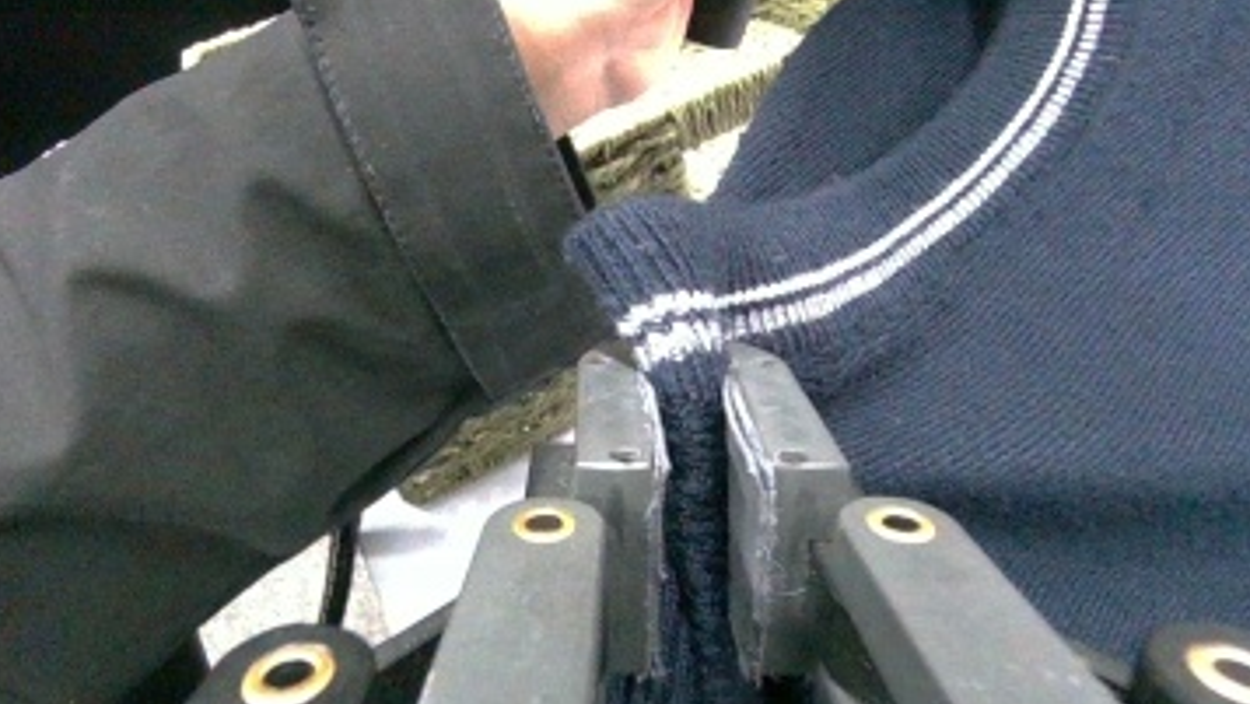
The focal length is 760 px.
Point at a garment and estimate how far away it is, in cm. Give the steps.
Location: (197, 320)
Opposite edges: (28, 169), (312, 538)
Size in pixels = √((312 - 28)² + (538 - 169)²) = 466 px
Real size ≈ 10.1 cm
Depth = focal length · real size / size in pixels = 760 · 10.1 / 466 = 16.5 cm
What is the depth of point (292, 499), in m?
0.175
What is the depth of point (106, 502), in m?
0.154
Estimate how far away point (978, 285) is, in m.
0.143
